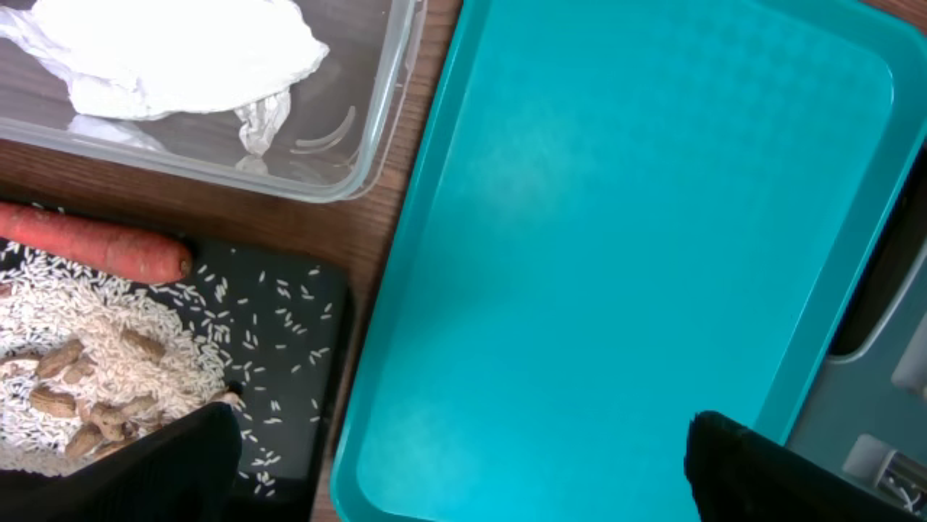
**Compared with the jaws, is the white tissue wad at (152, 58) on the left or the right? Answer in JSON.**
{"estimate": "left"}

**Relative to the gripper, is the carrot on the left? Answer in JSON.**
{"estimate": true}

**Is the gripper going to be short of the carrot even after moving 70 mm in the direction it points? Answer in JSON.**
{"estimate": true}

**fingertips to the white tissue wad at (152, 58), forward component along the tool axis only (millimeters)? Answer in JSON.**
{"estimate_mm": 168}

